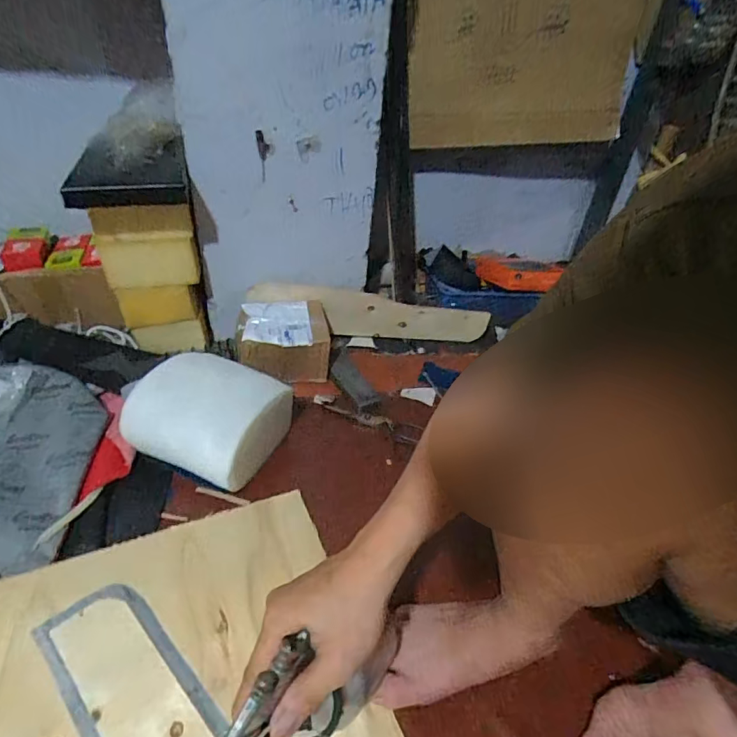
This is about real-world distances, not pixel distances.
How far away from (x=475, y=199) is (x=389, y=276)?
289 mm

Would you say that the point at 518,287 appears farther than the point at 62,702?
Yes

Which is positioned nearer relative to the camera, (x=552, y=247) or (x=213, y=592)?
(x=213, y=592)

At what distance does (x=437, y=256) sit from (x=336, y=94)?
52.2 cm

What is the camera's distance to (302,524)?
2.182 feet

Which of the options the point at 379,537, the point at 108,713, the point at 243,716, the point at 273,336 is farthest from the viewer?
the point at 273,336

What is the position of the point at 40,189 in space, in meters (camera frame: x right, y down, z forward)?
(-0.673, -0.368, 0.973)

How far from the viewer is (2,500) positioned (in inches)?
25.82

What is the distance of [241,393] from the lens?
0.732 m

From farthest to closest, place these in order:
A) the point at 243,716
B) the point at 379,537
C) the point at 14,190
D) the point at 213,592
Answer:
1. the point at 14,190
2. the point at 213,592
3. the point at 379,537
4. the point at 243,716

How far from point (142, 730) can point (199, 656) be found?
0.258 feet

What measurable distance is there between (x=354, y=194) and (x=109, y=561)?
0.711m

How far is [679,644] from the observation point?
42.5 centimetres

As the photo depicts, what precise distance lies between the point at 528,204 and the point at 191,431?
1.013m

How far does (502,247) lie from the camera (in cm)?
127.1

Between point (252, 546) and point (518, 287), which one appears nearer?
point (252, 546)

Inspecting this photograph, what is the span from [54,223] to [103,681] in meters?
0.927

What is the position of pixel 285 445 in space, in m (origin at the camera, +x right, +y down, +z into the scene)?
(-0.143, 0.133, 0.813)

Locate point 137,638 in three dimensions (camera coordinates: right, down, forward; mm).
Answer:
(-261, 304, 535)

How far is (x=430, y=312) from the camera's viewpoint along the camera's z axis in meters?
1.032

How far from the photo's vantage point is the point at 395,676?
1.730ft

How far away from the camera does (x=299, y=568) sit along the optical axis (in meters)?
0.612

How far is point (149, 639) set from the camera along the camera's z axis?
536 millimetres
